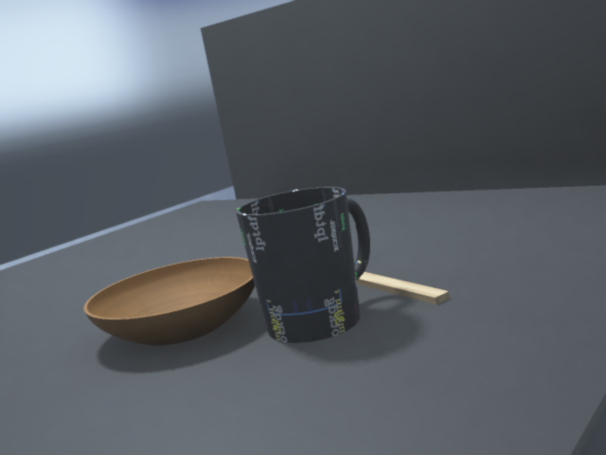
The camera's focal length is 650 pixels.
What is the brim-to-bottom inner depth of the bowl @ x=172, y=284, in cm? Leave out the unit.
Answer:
3.4
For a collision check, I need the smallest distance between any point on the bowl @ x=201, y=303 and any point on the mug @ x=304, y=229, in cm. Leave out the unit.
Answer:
0.9
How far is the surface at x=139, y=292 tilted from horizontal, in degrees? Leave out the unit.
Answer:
52
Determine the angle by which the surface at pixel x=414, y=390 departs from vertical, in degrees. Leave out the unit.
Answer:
90
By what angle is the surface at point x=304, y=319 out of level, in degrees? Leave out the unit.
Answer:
87
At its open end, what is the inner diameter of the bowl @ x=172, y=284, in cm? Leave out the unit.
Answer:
13.7
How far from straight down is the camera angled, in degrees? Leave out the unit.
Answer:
77
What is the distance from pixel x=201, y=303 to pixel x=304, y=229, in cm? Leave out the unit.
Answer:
9.7
